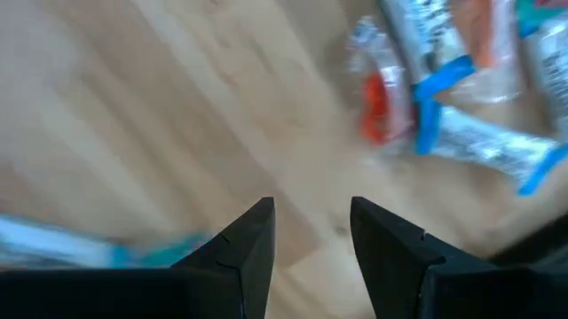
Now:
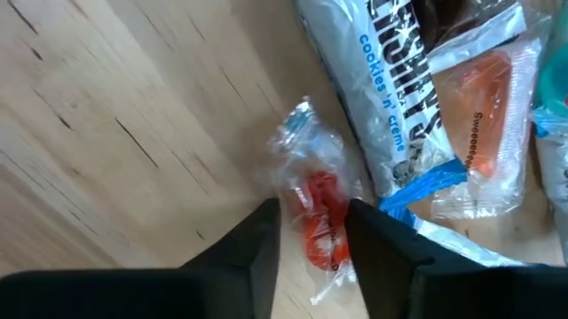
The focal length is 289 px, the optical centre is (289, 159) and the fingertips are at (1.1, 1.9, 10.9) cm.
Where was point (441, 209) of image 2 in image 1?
[461, 97]
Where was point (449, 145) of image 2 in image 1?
[460, 41]
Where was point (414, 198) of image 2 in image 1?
[439, 88]
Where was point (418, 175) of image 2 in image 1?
[440, 64]
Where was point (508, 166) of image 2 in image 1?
[503, 59]
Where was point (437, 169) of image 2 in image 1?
[453, 63]
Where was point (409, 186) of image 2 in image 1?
[434, 76]
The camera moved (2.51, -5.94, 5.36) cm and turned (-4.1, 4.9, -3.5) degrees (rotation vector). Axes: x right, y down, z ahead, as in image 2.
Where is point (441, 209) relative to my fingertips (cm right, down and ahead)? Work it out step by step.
Same point in image 1: (461, 97)
Lens distortion: small
With the camera's turn undone = (461, 97) rotated by (4.1, -4.9, 3.5) degrees = (435, 88)
Shift in y = 88 - 209 = -121 px
Pixels from centre = 88 - 159 = -71 px
Depth = (focal length * move down - pixels from centre * move ahead) / shift = (289 * (-5.94) - (-71) * 5.36) / (-121) = (-1716.66 - (-380.56)) / (-121) = -1336.1 / (-121) = 11.0 cm
Right of the camera = (x - centre x) * depth / focal length = (441 - 289) * 11.0 / 289 = 5.8 cm
Down from the camera = (y - centre y) * depth / focal length = (209 - 159) * 11.0 / 289 = 1.9 cm
From the fingertips = (right, down, depth) - fingertips = (5.8, 1.9, 11.0) - (1.1, 1.9, 10.9) = (4.7, 0.0, 0.1) cm
Between the fingers? maybe
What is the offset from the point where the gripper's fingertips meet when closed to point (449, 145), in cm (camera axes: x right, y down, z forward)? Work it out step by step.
Same point in image 1: (460, 41)
Lens distortion: small
With the camera's turn undone = (460, 41) rotated by (4.1, -4.9, 3.5) degrees = (440, 32)
Shift in y = 32 - 145 = -113 px
Pixels from centre = 32 - 159 = -127 px
Depth = (focal length * move down - pixels from centre * move ahead) / shift = (289 * (-5.94) - (-127) * 5.36) / (-113) = (-1716.66 - (-680.72)) / (-113) = -1035.94 / (-113) = 9.2 cm
Right of the camera = (x - centre x) * depth / focal length = (449 - 289) * 9.2 / 289 = 5.1 cm
Down from the camera = (y - centre y) * depth / focal length = (145 - 159) * 9.2 / 289 = -0.4 cm
From the fingertips = (right, down, depth) - fingertips = (5.1, -0.4, 9.2) - (1.1, 1.9, 10.9) = (4.0, -2.3, -1.7) cm
Between the fingers? no
